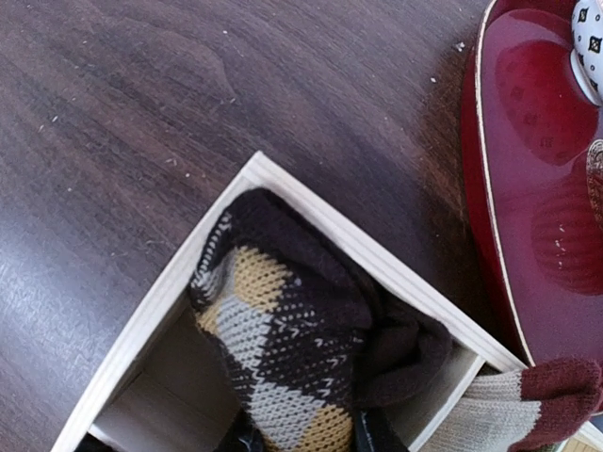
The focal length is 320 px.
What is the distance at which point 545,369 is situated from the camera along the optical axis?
72 millimetres

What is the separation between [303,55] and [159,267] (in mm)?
110

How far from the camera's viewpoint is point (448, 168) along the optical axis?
5.36 inches

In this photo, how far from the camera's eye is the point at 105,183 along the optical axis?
0.116 metres

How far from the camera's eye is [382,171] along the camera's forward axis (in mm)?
132

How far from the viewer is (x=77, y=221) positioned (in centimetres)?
11.3

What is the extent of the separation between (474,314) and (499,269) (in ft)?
0.126

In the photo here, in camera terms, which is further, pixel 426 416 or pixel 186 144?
pixel 186 144

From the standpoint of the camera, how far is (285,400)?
64 mm

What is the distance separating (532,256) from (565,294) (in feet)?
0.133

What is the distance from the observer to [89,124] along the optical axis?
0.116m

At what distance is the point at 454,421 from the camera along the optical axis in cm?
8.1

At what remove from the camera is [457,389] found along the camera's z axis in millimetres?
79

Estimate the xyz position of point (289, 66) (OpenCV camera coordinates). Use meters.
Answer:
(-0.007, -0.069, 0.129)

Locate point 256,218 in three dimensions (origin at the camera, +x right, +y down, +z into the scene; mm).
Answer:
(-12, -1, 74)

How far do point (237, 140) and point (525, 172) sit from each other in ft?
0.476

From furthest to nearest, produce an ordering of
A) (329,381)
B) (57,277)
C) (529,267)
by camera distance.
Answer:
(529,267)
(57,277)
(329,381)

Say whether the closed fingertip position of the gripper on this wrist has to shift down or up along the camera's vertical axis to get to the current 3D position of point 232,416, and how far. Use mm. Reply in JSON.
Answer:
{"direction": "down", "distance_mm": 26}

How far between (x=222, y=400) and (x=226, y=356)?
6.4cm

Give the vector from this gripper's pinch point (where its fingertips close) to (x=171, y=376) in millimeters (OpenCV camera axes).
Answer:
(-56, 7, 20)

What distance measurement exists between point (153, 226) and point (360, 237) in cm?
8.4

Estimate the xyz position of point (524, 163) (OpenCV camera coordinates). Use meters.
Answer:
(0.116, -0.032, 0.141)

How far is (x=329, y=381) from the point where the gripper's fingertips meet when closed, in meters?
0.033

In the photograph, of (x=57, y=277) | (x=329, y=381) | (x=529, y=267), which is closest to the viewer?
(x=329, y=381)

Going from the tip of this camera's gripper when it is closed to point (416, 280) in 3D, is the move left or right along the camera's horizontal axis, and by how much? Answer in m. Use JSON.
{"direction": "right", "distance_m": 0.027}

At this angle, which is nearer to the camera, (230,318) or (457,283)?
(230,318)

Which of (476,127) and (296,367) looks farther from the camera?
(476,127)
